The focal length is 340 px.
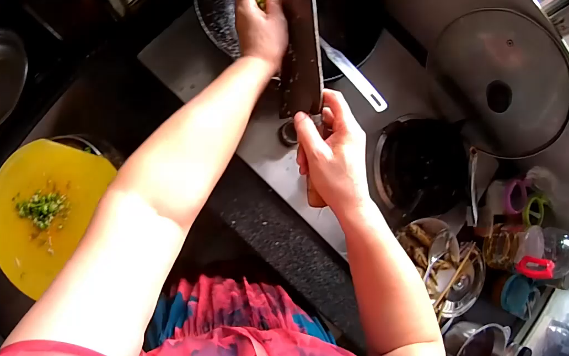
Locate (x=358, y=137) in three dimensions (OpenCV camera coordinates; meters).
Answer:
(0.078, -0.042, 0.352)

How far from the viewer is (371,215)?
1.127ft

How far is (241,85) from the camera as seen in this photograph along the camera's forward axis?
0.344 metres

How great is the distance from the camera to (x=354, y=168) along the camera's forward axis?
1.113 feet

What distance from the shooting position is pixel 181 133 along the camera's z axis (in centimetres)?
30.6

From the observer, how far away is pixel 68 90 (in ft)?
1.943

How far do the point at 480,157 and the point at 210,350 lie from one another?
0.808m

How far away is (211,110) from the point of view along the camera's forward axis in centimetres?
32.2

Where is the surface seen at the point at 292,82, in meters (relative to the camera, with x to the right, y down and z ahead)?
(0.012, -0.114, 0.397)

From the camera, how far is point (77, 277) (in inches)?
8.15

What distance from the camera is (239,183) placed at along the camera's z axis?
0.620m

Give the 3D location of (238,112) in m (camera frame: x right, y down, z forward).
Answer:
(-0.047, -0.069, 0.350)

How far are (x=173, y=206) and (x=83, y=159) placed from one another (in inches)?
16.49

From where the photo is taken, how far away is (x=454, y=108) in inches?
26.03
